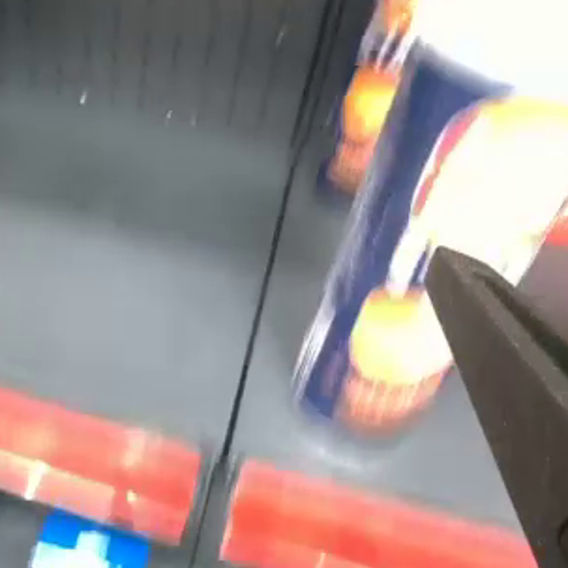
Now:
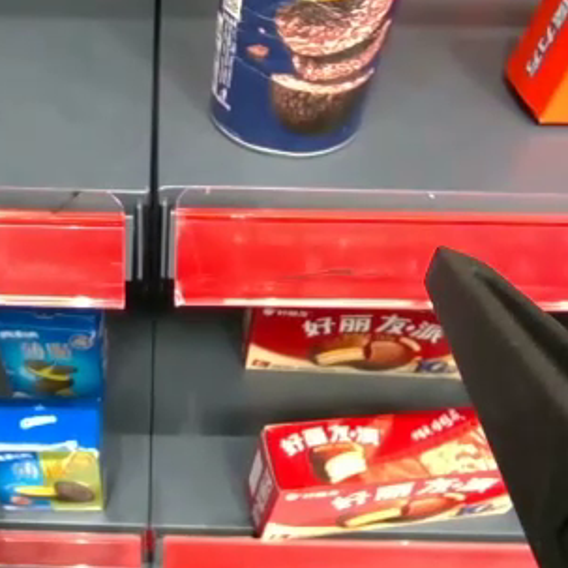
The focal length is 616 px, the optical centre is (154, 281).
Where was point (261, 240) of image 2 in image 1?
[306, 514]
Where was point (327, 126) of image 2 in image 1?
[382, 432]
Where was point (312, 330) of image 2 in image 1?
hidden
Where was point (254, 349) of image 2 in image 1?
hidden
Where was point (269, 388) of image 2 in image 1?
hidden
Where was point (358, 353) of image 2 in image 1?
hidden
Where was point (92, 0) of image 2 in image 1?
[220, 236]
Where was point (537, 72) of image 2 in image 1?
out of view
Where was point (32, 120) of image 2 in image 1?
[147, 353]
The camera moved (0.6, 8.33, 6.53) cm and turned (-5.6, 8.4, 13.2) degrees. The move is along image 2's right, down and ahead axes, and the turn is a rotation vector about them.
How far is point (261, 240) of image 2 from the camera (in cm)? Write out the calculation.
Match in image 1: (306, 514)
Lens distortion: small
With the camera's turn undone = (306, 514) rotated by (5.6, -8.4, -13.2) degrees = (250, 414)
Disparity in y = 414 - 240 = 174 px
Pixels from centre = 414 - 281 = 133 px
Depth = (focal length * move down - pixels from centre * move ahead) / disparity = (616 * 8.33 - 133 * 6.53) / 174 = (5131.28 - 868.49) / 174 = 4262.79 / 174 = 24.5 cm
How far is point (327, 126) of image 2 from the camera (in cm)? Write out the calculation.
Match in image 1: (382, 432)
Lens distortion: small
With the camera's turn undone = (382, 432) rotated by (5.6, -8.4, -13.2) degrees = (302, 322)
Disparity in y = 322 - 126 = 196 px
Pixels from centre = 322 - 281 = 41 px
Depth = (focal length * move down - pixels from centre * move ahead) / disparity = (616 * 8.33 - 41 * 6.53) / 196 = (5131.28 - 267.73) / 196 = 4863.55 / 196 = 24.8 cm
